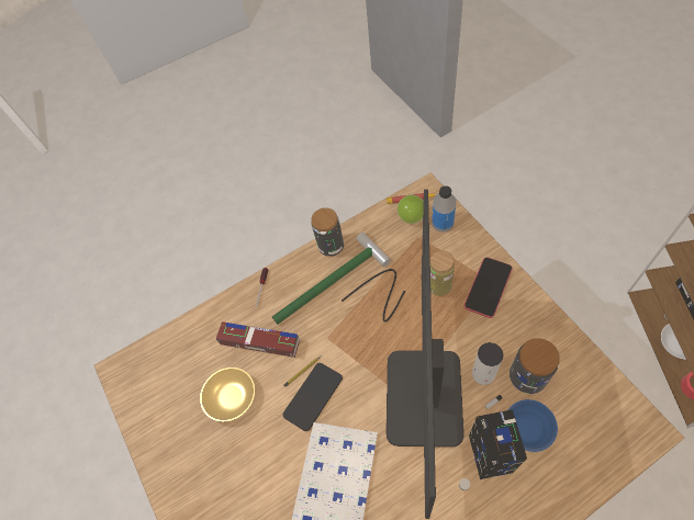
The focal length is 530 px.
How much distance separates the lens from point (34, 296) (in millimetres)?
2313

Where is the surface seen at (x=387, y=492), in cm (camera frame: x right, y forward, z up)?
(8.5, 109.5, -49.0)

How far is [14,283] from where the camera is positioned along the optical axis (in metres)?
2.360

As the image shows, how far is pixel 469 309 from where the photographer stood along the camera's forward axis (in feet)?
4.204

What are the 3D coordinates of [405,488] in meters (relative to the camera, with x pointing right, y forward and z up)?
(0.124, 1.094, -0.483)

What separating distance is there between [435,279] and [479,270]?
0.509ft

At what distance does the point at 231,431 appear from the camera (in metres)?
1.201

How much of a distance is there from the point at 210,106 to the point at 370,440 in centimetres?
217.7

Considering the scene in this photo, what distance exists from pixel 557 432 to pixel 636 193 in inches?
61.86

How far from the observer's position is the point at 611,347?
1.914 metres

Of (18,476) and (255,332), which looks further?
(18,476)

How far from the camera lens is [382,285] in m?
1.350

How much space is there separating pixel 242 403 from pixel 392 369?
0.357m

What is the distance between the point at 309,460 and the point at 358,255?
51.9cm

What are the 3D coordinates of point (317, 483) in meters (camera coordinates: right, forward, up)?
(-0.061, 1.111, -0.474)

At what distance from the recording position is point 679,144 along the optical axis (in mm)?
2365

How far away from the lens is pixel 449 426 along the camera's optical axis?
3.739 feet

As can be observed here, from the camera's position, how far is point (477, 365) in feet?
3.688

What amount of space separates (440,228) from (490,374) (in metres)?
0.437
